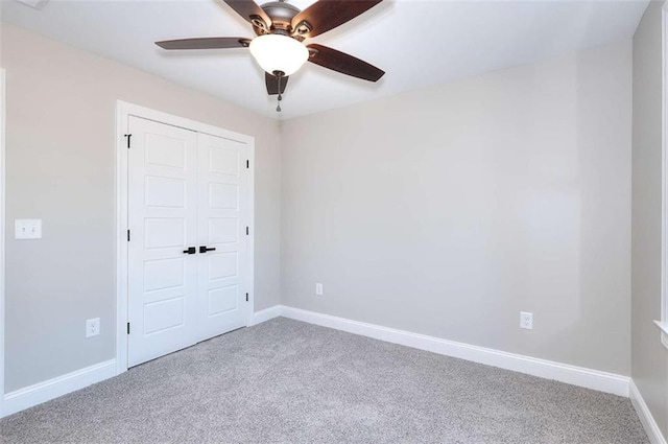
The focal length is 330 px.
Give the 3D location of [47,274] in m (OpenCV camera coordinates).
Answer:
(-1.92, 0.35, 2.21)

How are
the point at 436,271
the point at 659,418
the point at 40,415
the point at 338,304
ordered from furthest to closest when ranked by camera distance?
the point at 338,304, the point at 436,271, the point at 40,415, the point at 659,418

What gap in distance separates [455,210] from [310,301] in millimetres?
1908

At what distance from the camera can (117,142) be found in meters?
2.55

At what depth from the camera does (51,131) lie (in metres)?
2.22

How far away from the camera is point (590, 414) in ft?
6.56

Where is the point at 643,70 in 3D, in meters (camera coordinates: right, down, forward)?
(1.85, -0.90, 1.96)

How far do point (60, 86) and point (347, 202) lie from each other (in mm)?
2477

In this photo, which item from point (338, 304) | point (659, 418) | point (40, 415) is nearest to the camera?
point (659, 418)

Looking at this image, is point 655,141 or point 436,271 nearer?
point 655,141

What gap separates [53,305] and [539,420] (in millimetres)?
3194

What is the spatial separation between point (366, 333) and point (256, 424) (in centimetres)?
162

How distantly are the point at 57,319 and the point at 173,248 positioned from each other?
928 millimetres

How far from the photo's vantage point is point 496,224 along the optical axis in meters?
2.67

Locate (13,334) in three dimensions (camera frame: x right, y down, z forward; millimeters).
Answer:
(-2014, 707, 2061)

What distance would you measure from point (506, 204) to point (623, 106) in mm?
944

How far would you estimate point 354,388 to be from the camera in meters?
2.32

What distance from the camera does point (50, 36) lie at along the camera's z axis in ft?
7.14

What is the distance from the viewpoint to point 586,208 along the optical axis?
91.0 inches

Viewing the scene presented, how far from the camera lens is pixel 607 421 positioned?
6.34 feet

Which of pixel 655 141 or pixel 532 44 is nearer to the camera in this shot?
pixel 655 141

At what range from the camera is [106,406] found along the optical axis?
210cm
